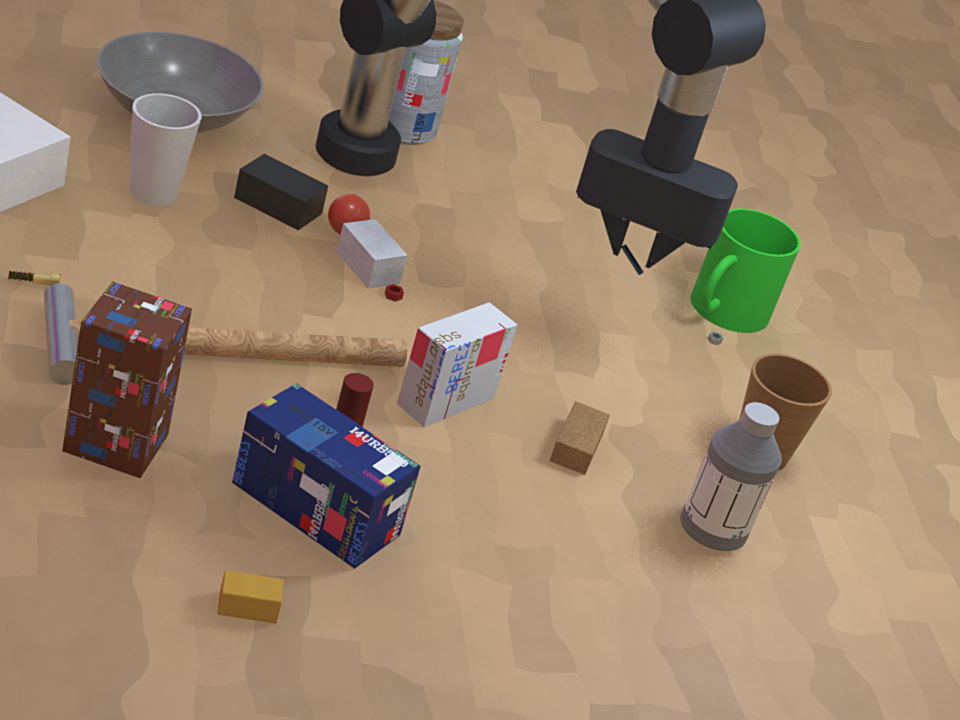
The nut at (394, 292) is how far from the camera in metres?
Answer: 1.76 meters
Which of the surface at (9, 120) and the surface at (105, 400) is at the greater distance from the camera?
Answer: The surface at (9, 120)
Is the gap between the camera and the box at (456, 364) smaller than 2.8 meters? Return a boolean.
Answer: True
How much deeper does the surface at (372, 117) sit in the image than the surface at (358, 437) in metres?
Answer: 0.45 meters
